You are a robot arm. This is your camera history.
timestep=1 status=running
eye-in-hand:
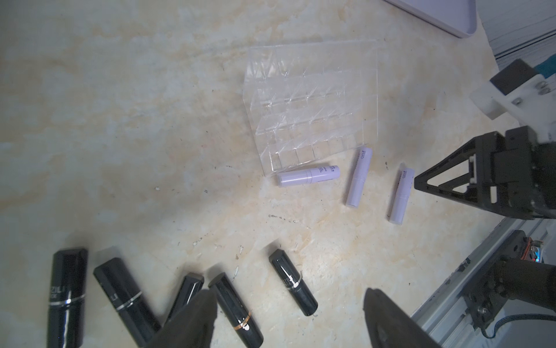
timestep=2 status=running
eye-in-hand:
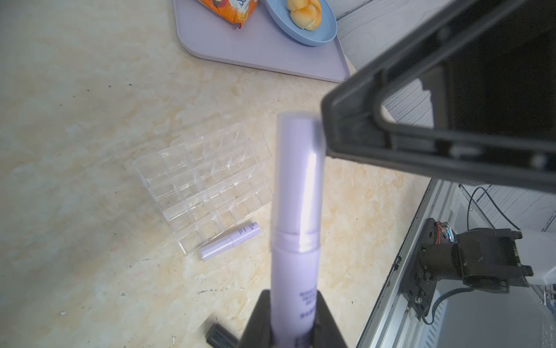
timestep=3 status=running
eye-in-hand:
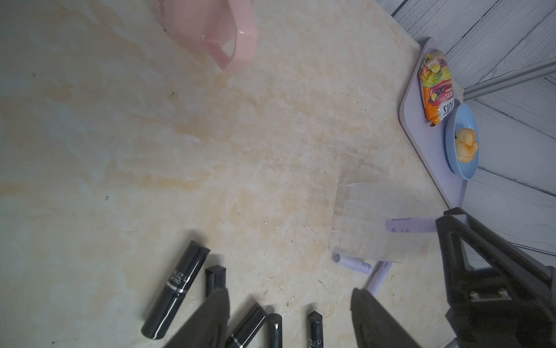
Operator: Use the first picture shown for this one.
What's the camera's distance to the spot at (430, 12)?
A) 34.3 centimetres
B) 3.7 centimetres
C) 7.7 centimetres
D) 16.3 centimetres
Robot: A
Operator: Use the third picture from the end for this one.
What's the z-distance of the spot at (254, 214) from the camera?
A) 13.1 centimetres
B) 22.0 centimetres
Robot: B
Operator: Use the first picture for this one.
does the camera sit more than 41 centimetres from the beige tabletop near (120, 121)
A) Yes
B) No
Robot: B
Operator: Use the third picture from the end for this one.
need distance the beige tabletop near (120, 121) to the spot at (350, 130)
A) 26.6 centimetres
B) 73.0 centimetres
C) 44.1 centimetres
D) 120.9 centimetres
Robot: A
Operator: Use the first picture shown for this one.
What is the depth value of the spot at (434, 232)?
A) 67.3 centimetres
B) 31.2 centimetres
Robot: B
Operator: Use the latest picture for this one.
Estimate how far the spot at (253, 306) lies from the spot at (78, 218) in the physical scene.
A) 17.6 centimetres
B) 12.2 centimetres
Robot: A
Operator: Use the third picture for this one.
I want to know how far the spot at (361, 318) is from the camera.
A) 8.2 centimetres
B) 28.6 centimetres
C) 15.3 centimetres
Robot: A
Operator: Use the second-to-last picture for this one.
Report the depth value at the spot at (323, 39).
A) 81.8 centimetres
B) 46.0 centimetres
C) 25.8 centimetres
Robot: B
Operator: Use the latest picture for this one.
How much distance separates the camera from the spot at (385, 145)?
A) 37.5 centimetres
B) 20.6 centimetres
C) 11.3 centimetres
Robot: A
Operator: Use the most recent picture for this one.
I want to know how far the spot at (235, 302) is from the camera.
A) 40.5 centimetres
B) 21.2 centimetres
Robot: B
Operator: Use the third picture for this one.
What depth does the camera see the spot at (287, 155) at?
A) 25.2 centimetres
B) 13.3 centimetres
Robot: A
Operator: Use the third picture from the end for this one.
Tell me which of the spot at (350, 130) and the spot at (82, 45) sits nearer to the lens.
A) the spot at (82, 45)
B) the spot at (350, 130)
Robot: A
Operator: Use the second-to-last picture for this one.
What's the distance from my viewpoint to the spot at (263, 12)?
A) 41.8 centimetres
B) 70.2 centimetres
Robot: A
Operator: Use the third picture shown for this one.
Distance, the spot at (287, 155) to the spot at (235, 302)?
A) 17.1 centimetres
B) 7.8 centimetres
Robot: A
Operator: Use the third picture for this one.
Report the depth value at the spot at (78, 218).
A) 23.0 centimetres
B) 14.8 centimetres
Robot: B
